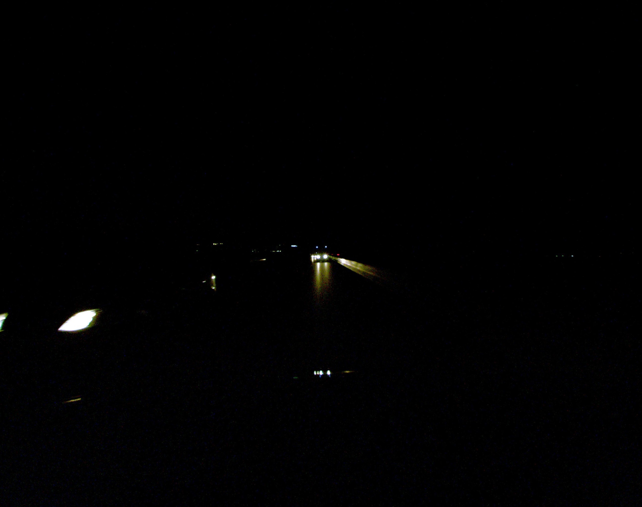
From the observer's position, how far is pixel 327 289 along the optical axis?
1061 centimetres

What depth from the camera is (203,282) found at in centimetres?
604

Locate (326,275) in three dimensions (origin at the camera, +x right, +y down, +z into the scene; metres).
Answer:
(0.34, 1.46, 17.14)

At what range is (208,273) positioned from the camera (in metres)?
6.50

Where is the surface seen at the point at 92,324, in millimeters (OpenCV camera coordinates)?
(-3446, 1035, 3385)

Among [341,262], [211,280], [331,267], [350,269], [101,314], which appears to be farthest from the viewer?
[341,262]

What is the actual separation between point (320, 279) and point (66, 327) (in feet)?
38.3

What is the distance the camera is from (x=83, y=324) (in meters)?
3.32

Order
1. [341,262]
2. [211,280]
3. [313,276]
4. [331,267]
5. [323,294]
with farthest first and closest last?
[341,262]
[331,267]
[313,276]
[323,294]
[211,280]

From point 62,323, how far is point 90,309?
347mm

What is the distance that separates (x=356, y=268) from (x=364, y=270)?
3.94 meters

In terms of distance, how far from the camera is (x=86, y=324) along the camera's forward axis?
10.9ft

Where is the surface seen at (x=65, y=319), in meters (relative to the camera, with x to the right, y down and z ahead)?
(-3.77, 0.93, 3.31)

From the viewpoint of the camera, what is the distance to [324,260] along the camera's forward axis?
45.5m

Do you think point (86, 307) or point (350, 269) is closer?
point (86, 307)

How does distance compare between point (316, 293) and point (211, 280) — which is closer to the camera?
point (211, 280)

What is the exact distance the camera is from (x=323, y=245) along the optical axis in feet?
155

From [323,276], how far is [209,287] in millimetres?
10226

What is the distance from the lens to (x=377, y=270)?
11.4 metres

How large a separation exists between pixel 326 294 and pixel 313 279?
18.3 feet

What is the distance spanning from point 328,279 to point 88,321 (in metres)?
11.9

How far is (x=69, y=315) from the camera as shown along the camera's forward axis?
342 cm

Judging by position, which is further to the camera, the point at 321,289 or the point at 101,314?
the point at 321,289
